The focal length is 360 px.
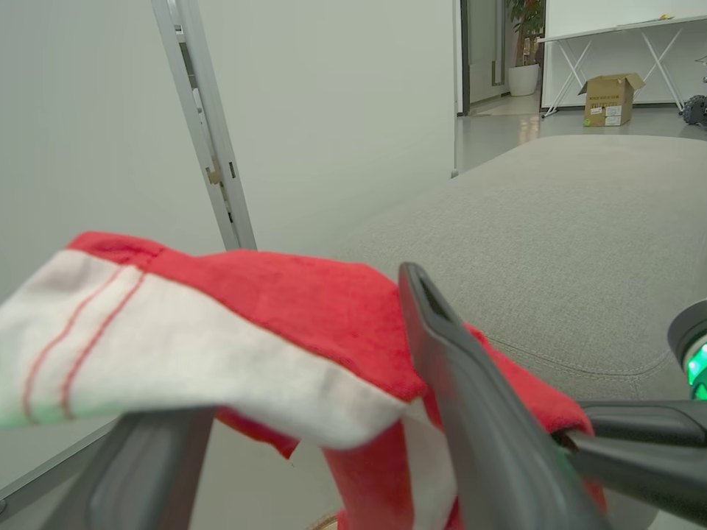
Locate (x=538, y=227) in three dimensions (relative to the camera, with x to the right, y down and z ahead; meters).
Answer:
(0.284, -0.059, 0.582)

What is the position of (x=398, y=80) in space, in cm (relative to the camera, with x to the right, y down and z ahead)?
(13.8, -56.1, 109.2)

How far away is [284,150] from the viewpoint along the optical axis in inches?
33.51

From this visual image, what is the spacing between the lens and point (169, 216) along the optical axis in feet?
2.252

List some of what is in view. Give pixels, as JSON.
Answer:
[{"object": "white band", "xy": [139, 345]}]

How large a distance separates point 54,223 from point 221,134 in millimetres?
353

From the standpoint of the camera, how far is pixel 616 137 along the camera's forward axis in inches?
42.72

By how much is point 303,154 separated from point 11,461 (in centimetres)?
85.8

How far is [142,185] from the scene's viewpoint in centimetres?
63.8

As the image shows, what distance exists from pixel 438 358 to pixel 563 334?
1.275 feet

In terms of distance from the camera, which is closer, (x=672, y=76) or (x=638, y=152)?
(x=638, y=152)

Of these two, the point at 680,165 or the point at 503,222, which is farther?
the point at 680,165

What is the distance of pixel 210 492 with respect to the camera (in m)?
0.614

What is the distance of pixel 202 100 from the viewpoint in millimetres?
685

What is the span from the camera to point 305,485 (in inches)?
24.49

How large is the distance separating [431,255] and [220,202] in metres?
0.472

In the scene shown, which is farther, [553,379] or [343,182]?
[343,182]

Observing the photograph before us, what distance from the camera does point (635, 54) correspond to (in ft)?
9.657
